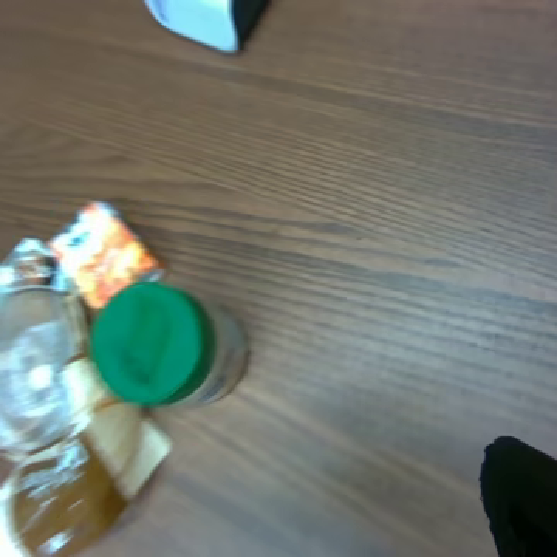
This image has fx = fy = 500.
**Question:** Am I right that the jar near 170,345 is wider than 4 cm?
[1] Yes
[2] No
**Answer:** [1]

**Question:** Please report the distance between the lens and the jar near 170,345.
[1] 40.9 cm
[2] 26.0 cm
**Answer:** [2]

